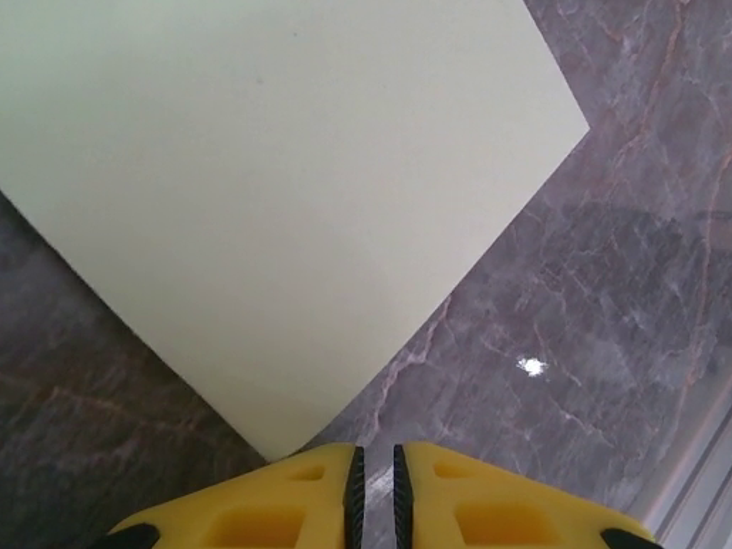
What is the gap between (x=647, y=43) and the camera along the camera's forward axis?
157mm

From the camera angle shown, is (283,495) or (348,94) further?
(348,94)

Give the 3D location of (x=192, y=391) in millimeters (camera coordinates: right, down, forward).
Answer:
(-26, 18, 85)

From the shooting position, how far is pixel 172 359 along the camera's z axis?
0.082 meters

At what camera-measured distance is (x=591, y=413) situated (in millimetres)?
162

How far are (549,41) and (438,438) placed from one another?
94 mm

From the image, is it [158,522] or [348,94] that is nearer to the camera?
[158,522]

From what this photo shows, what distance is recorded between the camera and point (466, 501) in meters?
0.071

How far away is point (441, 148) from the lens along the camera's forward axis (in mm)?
111

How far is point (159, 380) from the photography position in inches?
3.21

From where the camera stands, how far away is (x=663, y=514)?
202mm

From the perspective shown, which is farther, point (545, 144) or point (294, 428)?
point (545, 144)

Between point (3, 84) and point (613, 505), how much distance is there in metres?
0.192

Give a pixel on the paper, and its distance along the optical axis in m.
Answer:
(252, 160), 0.086 m

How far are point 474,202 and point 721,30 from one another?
5.45 inches

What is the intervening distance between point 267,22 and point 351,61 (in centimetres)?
1.7

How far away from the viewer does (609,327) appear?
16.2 centimetres

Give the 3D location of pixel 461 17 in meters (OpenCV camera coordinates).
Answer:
(0.019, -0.051, 0.110)
